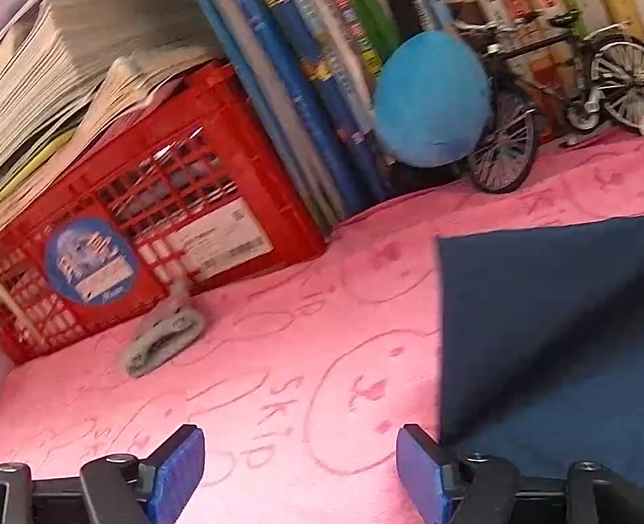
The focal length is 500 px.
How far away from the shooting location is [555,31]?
269 mm

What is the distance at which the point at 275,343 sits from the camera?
253mm

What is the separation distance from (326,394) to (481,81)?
0.607ft

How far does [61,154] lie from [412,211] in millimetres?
200

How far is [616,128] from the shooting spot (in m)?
0.26

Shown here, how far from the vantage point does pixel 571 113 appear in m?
0.27

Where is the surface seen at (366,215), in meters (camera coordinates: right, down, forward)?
(0.028, -0.030, 0.316)

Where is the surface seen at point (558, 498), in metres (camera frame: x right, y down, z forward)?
(0.046, 0.044, 0.081)

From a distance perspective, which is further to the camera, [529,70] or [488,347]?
[529,70]

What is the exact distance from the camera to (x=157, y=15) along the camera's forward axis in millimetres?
284

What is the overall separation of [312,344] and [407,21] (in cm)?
18.7

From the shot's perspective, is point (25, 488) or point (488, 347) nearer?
point (25, 488)

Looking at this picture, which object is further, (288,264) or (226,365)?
(288,264)

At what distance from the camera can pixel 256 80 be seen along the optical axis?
0.930 ft

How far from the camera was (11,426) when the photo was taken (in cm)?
33.4

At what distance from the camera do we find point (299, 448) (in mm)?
182

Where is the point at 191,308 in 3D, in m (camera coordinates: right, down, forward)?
(-0.085, 0.029, 0.318)

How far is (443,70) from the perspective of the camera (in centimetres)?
24.7

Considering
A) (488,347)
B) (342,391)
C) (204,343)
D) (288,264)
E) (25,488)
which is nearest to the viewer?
(25,488)

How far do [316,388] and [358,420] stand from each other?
3.2 centimetres

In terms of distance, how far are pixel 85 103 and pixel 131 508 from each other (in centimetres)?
22.3

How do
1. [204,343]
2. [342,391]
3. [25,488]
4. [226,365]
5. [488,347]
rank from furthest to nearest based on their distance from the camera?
[204,343] > [226,365] > [342,391] > [488,347] > [25,488]

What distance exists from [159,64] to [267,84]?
0.07 metres
